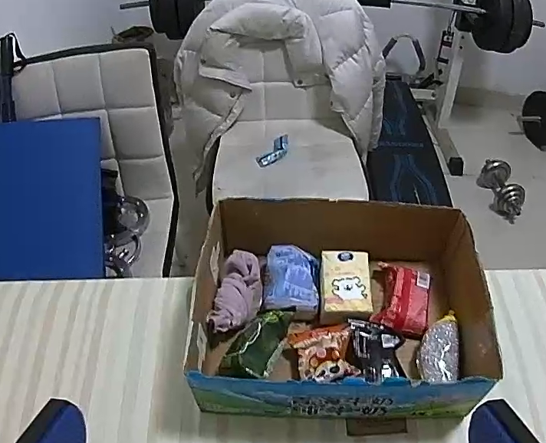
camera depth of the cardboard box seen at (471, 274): 53.3 centimetres.
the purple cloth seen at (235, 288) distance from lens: 55.9 centimetres.
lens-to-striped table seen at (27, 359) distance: 54.1 centimetres.
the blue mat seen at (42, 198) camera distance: 92.4 centimetres.
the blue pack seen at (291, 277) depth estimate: 57.9 centimetres.
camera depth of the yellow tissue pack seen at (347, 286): 57.0 centimetres.
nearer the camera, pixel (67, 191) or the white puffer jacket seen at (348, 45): Pixel (67, 191).
